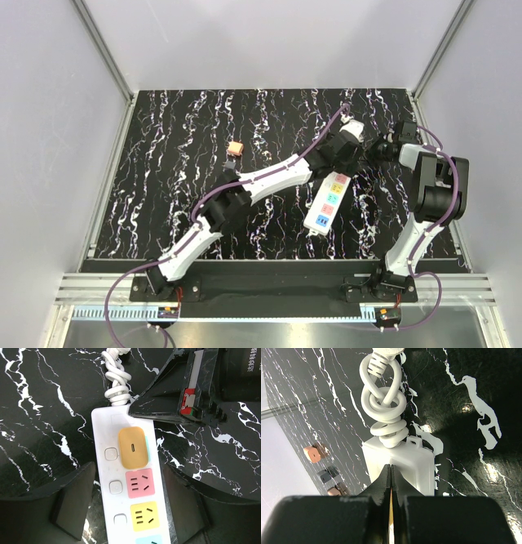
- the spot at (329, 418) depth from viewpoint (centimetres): 29.1
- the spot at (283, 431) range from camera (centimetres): 77.2
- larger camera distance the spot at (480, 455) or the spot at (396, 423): spot at (396, 423)
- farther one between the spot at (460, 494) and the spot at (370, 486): spot at (460, 494)
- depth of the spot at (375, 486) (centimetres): 9.4
